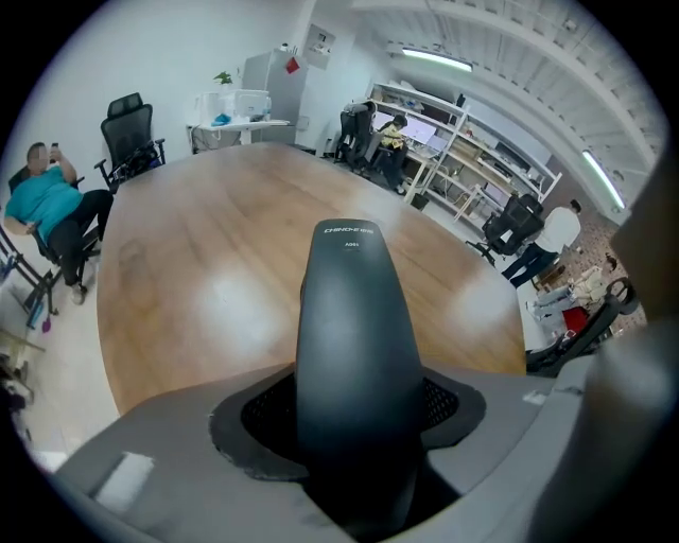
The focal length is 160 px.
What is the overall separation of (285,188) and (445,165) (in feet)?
10.470

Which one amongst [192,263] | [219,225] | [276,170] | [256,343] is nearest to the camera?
[256,343]

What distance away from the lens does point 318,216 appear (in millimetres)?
221

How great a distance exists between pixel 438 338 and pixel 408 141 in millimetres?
2899

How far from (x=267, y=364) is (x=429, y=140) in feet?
9.434

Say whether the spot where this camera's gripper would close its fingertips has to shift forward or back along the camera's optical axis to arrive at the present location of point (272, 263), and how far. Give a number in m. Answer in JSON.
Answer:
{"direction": "forward", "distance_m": 0.040}

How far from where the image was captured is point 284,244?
17.1cm

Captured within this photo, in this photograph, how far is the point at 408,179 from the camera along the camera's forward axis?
2294 millimetres

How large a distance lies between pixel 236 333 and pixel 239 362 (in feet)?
0.070

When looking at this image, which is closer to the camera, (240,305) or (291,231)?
(240,305)

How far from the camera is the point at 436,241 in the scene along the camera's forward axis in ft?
0.898

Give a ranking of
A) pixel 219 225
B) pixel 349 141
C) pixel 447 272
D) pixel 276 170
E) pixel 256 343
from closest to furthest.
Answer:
pixel 256 343
pixel 219 225
pixel 447 272
pixel 276 170
pixel 349 141

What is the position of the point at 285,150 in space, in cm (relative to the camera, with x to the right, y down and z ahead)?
(-17.9, -39.5, 42.5)

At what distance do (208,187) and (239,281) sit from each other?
0.724 ft

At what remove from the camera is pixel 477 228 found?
7.807 ft

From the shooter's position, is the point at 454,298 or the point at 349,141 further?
the point at 349,141

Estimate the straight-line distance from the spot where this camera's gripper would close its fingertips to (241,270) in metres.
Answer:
0.118

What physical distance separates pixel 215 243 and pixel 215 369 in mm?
127

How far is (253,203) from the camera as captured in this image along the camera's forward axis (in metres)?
0.205

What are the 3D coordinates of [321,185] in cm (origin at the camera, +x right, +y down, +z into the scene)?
(-3.9, -17.6, 29.6)

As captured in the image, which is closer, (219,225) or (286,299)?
(286,299)

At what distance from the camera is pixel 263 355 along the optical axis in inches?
3.90

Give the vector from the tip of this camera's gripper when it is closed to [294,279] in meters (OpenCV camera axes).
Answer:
(-0.052, -0.047, 0.036)

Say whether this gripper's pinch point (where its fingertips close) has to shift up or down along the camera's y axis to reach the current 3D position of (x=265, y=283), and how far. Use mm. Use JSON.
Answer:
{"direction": "up", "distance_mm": 43}

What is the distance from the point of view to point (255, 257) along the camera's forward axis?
14.9 cm

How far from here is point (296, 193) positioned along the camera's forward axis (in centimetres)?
25.0

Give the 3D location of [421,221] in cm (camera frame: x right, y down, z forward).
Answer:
(17.1, -11.0, 31.2)
